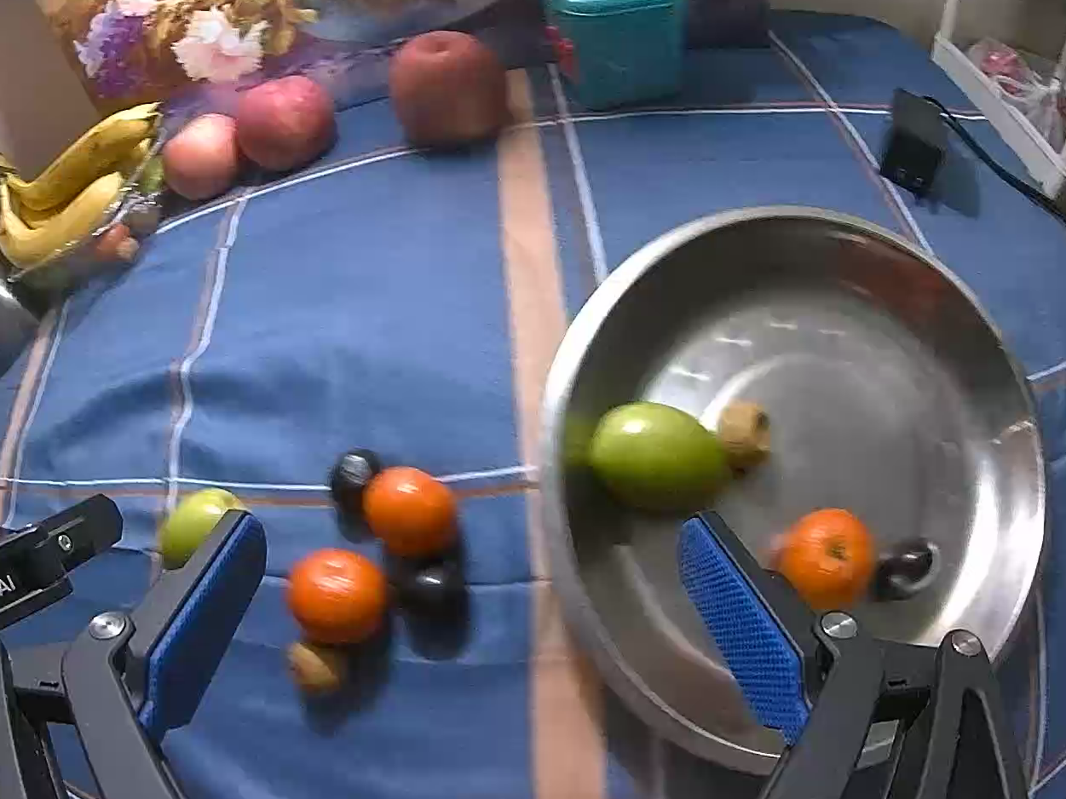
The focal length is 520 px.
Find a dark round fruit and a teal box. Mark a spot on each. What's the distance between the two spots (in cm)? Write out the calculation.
Dark round fruit: at (354, 470), depth ≈ 21.4 cm
Teal box: at (619, 25), depth ≈ 25.2 cm
Offset across the image ≈ 28.4 cm
Depth offset = 25.2 - 21.4 = 3.8 cm
Distance = sqrt(offset across the image^2 + depth offset^2) = sqrt(28.4^2 + 3.8^2) = 28.7 cm
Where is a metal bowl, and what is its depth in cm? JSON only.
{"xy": [894, 393], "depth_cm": 18.1}
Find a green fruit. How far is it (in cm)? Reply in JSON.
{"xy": [657, 459], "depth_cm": 17.1}
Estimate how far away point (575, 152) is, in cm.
29.0
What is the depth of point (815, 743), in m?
0.04
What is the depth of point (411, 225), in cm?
29.2
